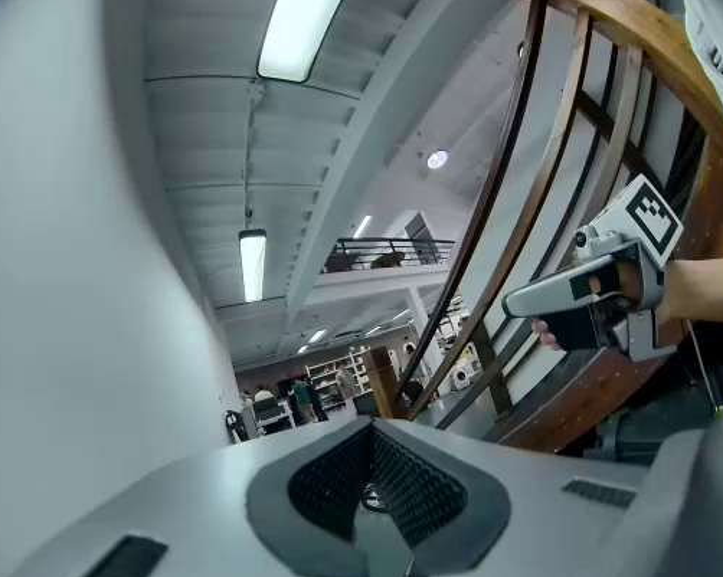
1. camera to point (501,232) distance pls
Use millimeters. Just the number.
2113
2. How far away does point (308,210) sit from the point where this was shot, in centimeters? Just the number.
194.2
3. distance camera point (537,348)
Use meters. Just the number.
1.702
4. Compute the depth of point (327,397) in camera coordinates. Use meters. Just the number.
5.164
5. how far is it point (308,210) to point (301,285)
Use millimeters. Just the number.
1181
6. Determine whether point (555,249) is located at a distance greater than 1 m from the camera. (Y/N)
Y
